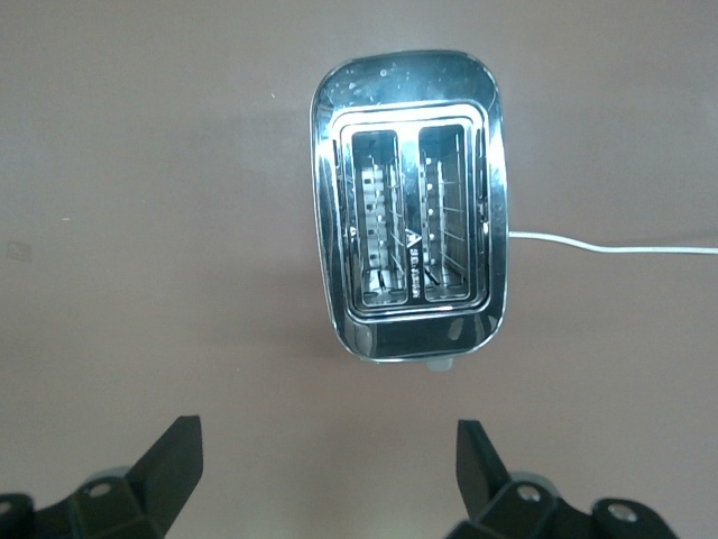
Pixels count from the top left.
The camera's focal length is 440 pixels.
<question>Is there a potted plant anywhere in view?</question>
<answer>No, there is no potted plant in view.</answer>
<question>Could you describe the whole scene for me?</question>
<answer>A shiny metallic two-slot toaster is seen from above on a plain greyish-beige surface, with its slots empty. A white cord runs from it toward the right edge of the photo. Two black gripper fingers reach in from the bottom corners.</answer>
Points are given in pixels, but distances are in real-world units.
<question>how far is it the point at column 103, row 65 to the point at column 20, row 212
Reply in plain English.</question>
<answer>Somewhere around 20.5 centimetres.</answer>
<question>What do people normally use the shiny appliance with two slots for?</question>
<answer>Toasting slices of bread.</answer>
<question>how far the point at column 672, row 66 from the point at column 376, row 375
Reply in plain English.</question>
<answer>Around 51.1 centimetres.</answer>
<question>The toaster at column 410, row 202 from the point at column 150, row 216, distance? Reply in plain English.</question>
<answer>34.4 centimetres or so.</answer>
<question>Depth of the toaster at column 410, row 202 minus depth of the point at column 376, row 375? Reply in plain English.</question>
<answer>I'd say -21.7 centimetres.</answer>
